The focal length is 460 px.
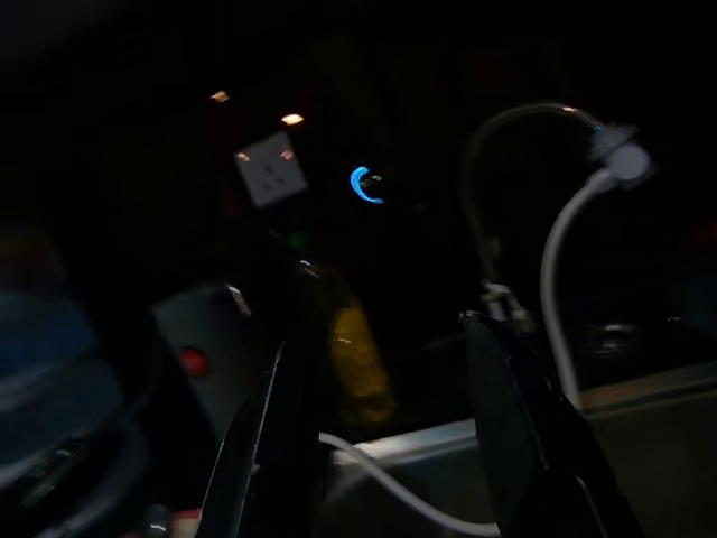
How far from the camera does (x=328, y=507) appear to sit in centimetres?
49.2

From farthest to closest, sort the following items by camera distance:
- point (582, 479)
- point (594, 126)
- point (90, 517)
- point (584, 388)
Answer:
point (90, 517)
point (584, 388)
point (594, 126)
point (582, 479)

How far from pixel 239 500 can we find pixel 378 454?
0.518 meters

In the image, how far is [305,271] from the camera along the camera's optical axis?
56.0cm

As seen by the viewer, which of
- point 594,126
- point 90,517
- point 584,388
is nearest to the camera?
point 594,126

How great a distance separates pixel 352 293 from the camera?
56.3 cm

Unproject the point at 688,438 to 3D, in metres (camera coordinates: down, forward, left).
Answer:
(0.177, 0.447, -0.331)

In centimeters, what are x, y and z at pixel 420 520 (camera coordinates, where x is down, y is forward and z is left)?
(28.7, 49.8, -7.2)

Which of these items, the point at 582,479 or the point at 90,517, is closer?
the point at 582,479

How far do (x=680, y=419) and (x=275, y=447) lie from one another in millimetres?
523

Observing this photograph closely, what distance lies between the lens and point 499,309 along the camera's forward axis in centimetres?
50.0

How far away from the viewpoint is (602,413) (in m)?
0.468

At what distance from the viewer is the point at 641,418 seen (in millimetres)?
456

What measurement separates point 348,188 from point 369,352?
0.215 metres

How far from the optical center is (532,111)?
1.432ft

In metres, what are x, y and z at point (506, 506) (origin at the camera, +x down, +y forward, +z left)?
(0.041, 0.074, -0.025)

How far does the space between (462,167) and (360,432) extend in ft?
1.130

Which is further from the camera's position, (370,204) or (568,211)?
(370,204)

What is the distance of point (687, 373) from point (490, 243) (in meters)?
0.235

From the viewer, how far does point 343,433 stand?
0.576 meters

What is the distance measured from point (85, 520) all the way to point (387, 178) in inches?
22.70

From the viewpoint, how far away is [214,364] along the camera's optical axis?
54.4cm
